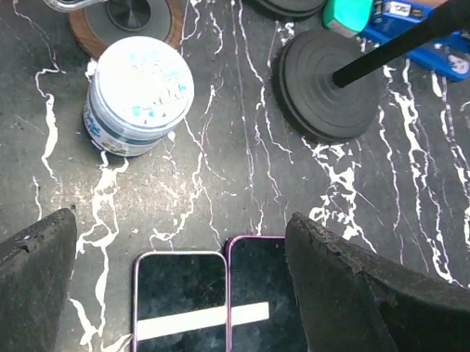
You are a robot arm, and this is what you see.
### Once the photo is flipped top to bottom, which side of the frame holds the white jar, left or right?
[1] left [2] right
[1] left

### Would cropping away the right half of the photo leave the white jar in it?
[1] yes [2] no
[1] yes

